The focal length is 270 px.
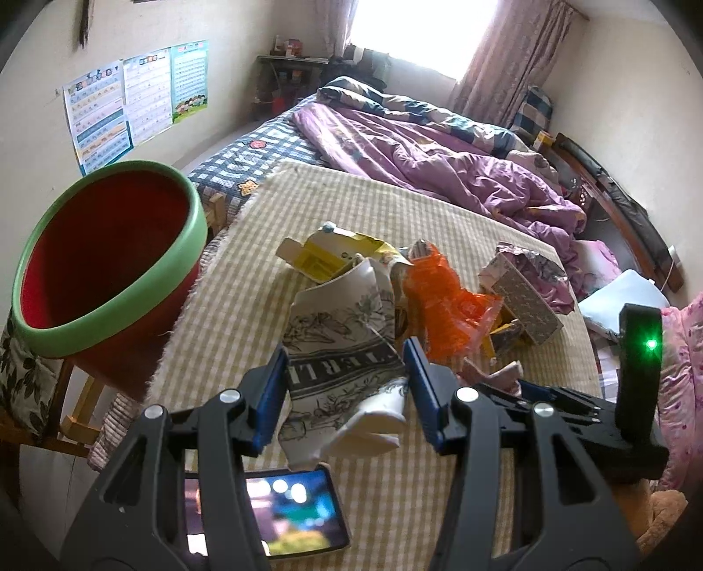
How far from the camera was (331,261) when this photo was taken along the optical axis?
0.253 m

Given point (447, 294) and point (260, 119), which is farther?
point (260, 119)

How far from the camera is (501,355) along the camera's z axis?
0.224 meters

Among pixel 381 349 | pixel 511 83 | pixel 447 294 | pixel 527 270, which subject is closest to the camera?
pixel 381 349

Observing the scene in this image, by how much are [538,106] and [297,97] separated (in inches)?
98.72

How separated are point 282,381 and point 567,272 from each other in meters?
1.238

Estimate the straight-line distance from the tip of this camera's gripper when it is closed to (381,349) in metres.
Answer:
0.032

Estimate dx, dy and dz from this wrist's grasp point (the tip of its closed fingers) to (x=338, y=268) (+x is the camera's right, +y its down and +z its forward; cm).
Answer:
(-1.1, -4.2, 12.1)

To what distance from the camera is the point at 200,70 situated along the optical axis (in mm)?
1285

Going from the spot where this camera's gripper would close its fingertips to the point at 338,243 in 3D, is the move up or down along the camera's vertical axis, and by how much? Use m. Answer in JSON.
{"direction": "up", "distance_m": 0.065}

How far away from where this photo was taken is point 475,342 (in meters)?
0.223

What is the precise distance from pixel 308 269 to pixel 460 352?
0.159m

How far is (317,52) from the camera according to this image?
6.795 ft

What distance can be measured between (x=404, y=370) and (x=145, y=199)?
0.338 m

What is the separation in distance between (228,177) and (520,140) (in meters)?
1.700

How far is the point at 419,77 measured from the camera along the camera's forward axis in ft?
7.047

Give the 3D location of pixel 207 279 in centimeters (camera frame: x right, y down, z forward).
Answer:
(-13.3, 0.3, 22.8)

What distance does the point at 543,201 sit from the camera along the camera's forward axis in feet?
3.339

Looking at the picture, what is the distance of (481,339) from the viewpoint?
225 mm

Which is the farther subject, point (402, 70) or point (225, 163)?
point (402, 70)

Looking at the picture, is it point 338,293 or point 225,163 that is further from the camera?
point 225,163

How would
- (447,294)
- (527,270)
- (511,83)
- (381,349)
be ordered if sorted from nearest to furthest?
(381,349) < (447,294) < (527,270) < (511,83)

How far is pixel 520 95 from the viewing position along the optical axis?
185.3 cm

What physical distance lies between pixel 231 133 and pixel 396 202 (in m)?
2.428

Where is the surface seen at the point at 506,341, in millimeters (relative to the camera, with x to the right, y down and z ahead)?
(145, 61, 218)

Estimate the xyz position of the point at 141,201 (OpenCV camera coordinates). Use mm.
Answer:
(-259, -93, 252)

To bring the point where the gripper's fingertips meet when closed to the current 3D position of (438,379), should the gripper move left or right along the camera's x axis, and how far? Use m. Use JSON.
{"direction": "right", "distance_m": 0.030}
